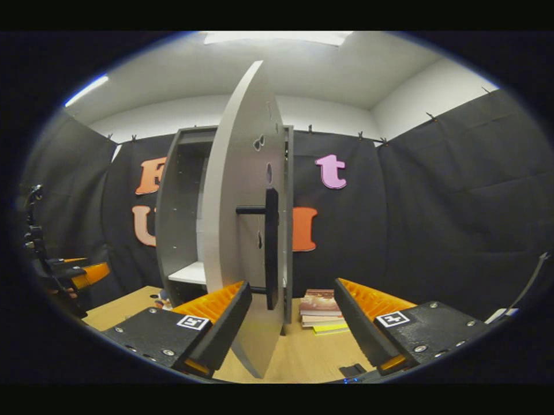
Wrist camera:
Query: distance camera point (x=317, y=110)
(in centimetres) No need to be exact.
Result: About 204cm.
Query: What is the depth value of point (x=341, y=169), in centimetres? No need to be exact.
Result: The camera is 118cm from point (x=341, y=169).
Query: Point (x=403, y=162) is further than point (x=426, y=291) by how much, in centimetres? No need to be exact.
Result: Around 32cm deeper.
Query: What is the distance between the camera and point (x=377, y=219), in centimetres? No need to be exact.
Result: That's 112cm.
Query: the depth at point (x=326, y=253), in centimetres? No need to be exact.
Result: Approximately 108cm.
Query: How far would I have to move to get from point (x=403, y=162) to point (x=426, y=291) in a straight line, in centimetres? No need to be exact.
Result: 98cm
